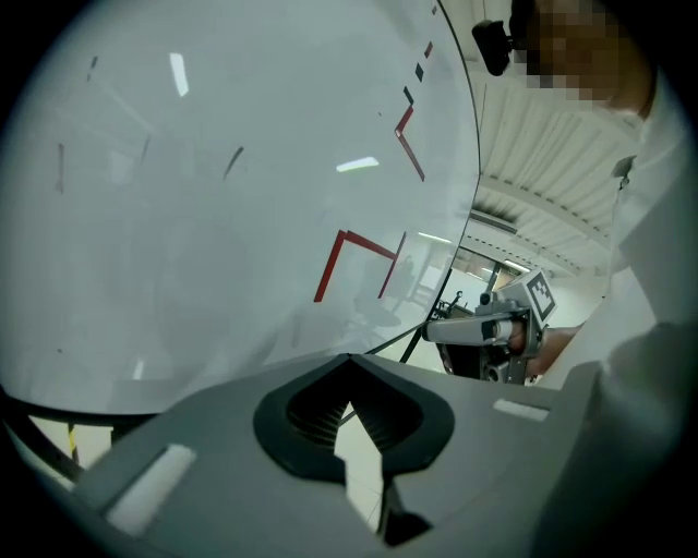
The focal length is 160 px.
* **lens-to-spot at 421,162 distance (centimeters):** 22.4
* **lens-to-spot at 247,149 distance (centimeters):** 7.8
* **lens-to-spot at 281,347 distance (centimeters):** 16.4
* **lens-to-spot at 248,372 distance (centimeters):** 14.4
